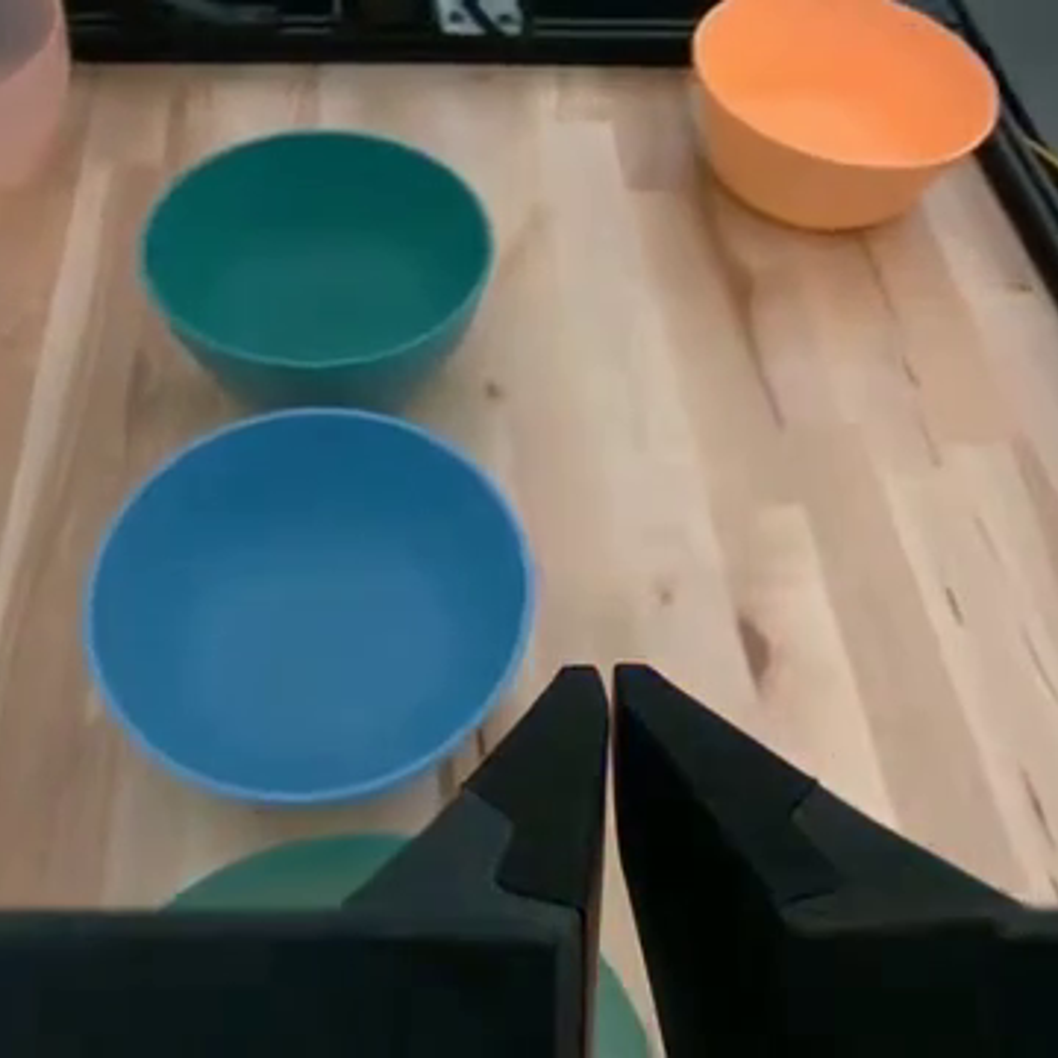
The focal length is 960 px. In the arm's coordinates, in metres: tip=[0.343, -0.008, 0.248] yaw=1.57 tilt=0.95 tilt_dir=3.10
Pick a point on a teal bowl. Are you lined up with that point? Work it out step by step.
Teal bowl: pixel (318, 236)
Spot straight below the gripper: (497, 1015)
Offset right in the image ≈ -0.094 m
Offset up in the image ≈ 0.340 m
Image right, in the arm's axes = (cos(yaw), sin(yaw)) = (cos(1.57), sin(1.57)) = (0.001, 1.000)
Image up, in the arm's axes = (-sin(yaw), cos(yaw)) = (-1.000, 0.001)
Move = offset right · image right + offset up · image up = -0.094 · (0.001, 1.000) + 0.340 · (-1.000, 0.001) = (-0.340, -0.094) m
Goal = tip + move = (0.343, -0.008) + (-0.340, -0.094) = (0.003, -0.102) m
Distance to move = √((-0.340)² + (-0.094)²) = 0.353 m
Lined up (within 0.02 m)? 0.353 ≥ 0.02, so no
